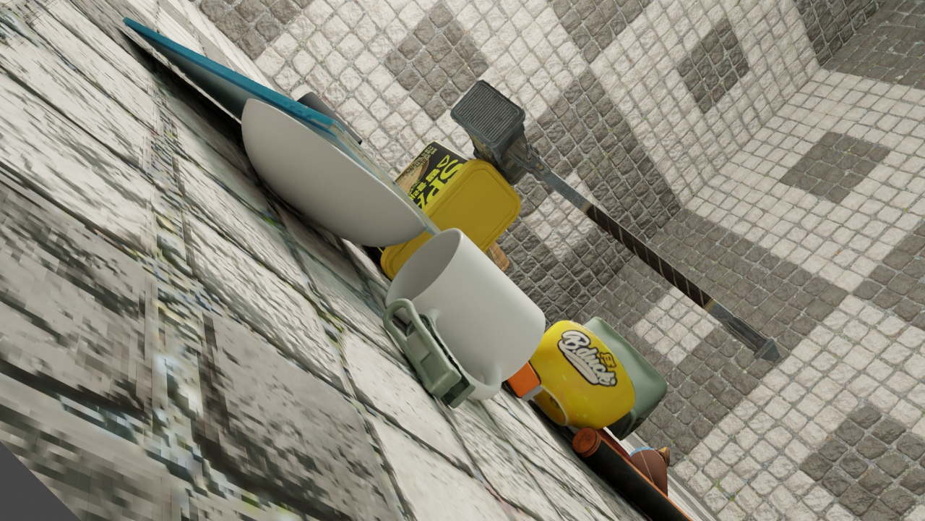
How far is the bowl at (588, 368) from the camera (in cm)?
68.9
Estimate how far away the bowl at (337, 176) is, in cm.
46.6
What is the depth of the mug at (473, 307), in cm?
45.8
